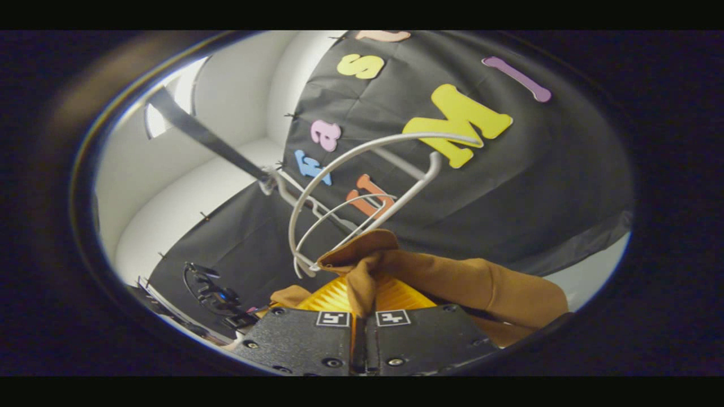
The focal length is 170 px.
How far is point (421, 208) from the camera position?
881 millimetres

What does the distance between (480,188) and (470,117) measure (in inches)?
14.05

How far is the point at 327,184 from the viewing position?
3.738 ft

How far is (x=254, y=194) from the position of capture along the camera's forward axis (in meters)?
1.072

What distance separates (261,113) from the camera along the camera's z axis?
1299 mm

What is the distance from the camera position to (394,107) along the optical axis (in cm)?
51.9

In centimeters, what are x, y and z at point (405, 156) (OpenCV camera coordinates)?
(19.0, -30.4, 70.2)

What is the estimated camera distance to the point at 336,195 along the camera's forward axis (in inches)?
46.52

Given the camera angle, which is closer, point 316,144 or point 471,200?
point 471,200

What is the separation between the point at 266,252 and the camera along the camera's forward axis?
113.3 centimetres

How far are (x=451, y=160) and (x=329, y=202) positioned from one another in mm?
934

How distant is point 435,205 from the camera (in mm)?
813

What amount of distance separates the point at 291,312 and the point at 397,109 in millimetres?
720

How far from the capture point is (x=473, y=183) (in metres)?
0.605

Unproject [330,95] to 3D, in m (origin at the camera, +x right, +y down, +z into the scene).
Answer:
(-0.153, -0.667, 0.594)

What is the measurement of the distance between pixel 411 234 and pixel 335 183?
61.7cm

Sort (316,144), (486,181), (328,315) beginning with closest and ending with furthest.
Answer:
1. (328,315)
2. (486,181)
3. (316,144)

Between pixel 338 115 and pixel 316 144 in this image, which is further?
pixel 316 144

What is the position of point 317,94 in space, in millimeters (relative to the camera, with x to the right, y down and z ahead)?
(-234, -718, 618)

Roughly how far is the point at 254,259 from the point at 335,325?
4.488 ft

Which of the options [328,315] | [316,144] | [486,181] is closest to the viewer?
[328,315]

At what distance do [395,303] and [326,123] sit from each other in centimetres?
92.8

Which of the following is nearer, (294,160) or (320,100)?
(320,100)
